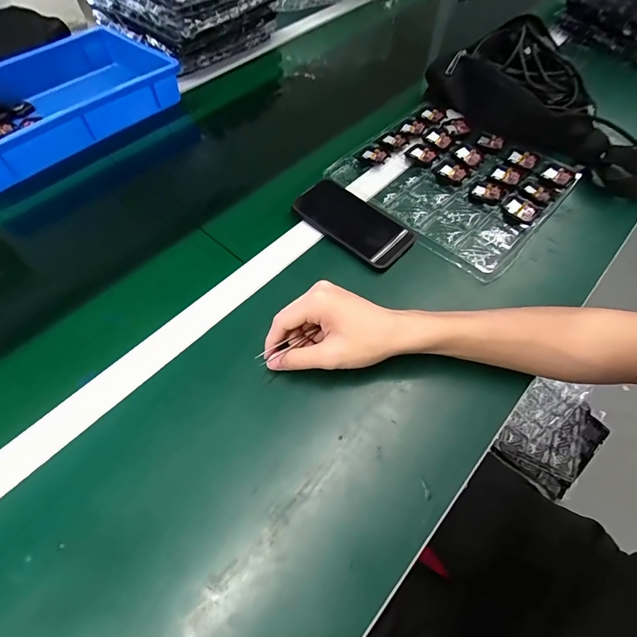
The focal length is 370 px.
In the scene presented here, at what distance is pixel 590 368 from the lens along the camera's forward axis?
0.36 m

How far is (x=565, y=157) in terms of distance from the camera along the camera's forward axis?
0.56m

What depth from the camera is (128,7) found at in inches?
26.75

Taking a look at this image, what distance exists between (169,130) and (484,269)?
2.106ft

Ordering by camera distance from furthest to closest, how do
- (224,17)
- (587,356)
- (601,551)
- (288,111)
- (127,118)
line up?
(288,111) > (224,17) > (127,118) > (601,551) > (587,356)

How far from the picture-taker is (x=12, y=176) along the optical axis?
54.7cm

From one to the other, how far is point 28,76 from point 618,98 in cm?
110.0

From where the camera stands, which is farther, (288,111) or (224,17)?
(288,111)

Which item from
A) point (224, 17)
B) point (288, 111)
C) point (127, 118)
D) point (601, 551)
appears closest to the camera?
point (601, 551)

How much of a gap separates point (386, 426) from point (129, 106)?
2.077 ft

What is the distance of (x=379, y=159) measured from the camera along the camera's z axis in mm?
564

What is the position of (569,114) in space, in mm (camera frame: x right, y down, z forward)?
(356, -290, 531)

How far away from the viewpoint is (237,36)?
748mm

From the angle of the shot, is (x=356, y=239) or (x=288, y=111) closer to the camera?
(x=356, y=239)

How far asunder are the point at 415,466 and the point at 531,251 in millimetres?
321

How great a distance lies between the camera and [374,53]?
3.396 feet

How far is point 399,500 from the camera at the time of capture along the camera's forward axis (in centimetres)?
33.5

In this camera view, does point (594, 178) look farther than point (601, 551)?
Yes

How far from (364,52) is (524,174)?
2.412 ft

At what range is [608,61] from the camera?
2.432ft

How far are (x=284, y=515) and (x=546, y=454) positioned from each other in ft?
2.75

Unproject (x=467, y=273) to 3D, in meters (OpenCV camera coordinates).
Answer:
(0.187, -0.056, 0.468)

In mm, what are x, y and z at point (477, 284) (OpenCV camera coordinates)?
(198, -43, 465)
